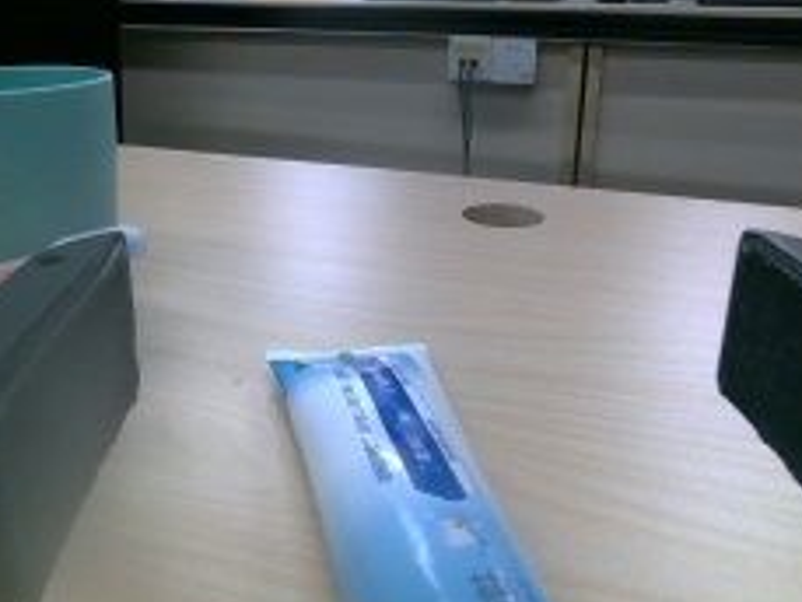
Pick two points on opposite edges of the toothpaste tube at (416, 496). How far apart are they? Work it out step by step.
True size ~ 3.7 cm
Opposite edges: (325, 523), (483, 477)
Size in the image = sqrt((483 - 325)**2 + (523 - 477)**2) = 165 px
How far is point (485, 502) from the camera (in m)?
0.163
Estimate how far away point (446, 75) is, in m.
1.495
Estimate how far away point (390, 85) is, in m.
1.542
